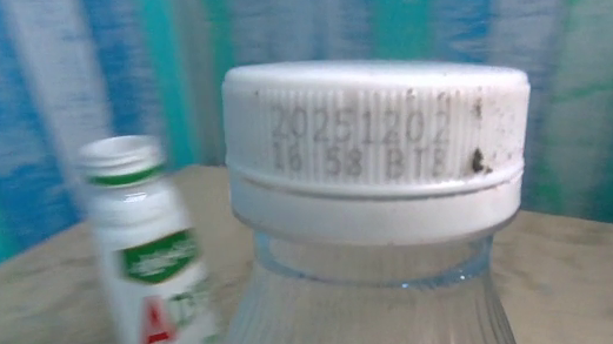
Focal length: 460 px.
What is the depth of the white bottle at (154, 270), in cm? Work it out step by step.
Actual span: about 5.8 cm
Edge pixels: (104, 284), (201, 257)
Apparent span = sqrt((201 - 104)^2 + (284 - 257)^2) = 101 px
Distance = focal length * actual span / apparent span = 460 * 5.8 / 101 = 26.4 cm
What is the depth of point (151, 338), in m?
0.289
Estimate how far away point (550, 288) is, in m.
0.469
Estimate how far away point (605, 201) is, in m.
0.636
